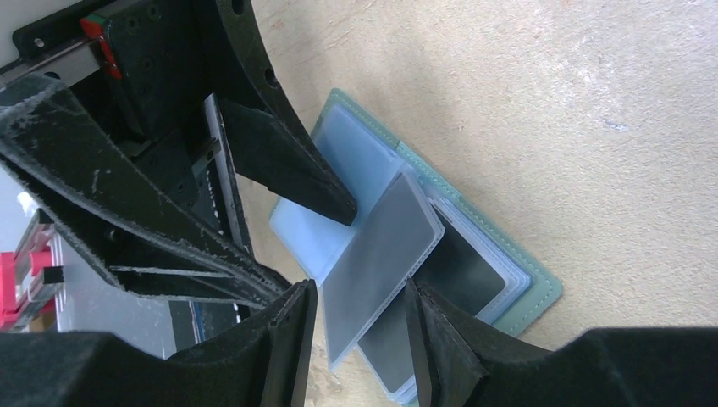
Operator: Is the point at (441, 54) less than 44 centimeters from the camera?
[A] Yes
[B] No
Robot: A
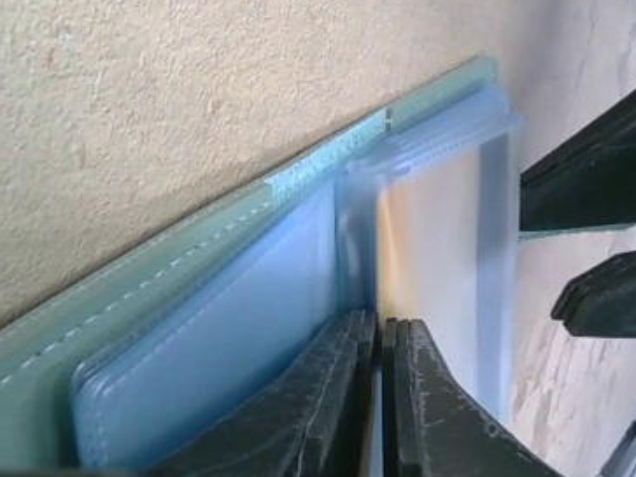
Operator: Is the point at (302, 476) less than 17 centimeters from the camera?
[A] Yes
[B] No
Robot: A
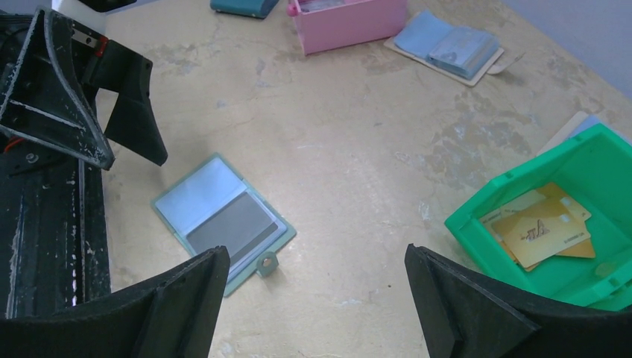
Operator: Is the point at (299, 126) less than 100 centimeters from the camera?
[A] Yes
[B] No
Robot: A
